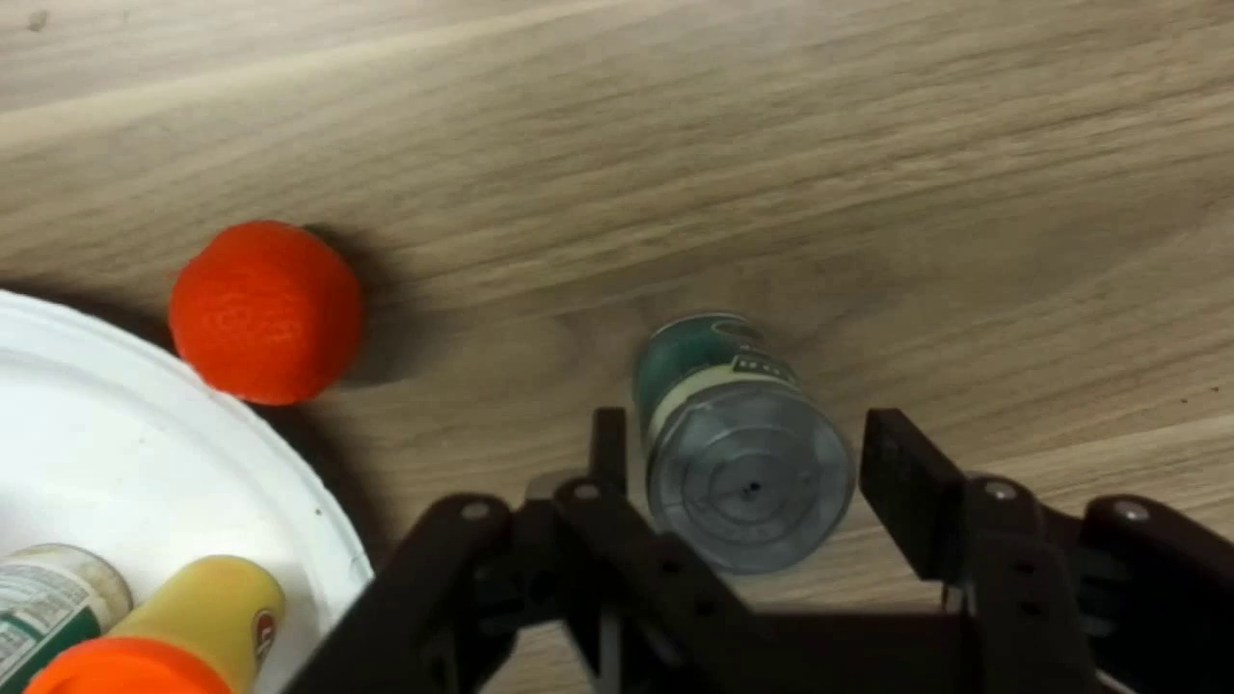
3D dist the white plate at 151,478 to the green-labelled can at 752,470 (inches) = 7.2
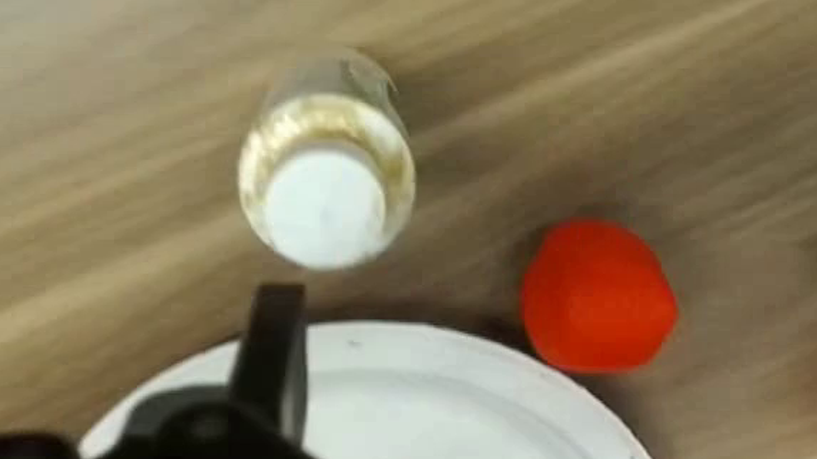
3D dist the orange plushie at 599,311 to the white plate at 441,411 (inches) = 3.0
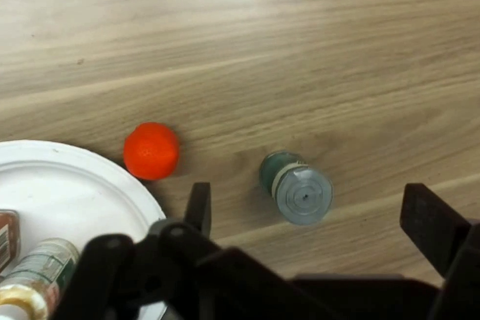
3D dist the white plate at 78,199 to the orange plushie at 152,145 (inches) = 3.7
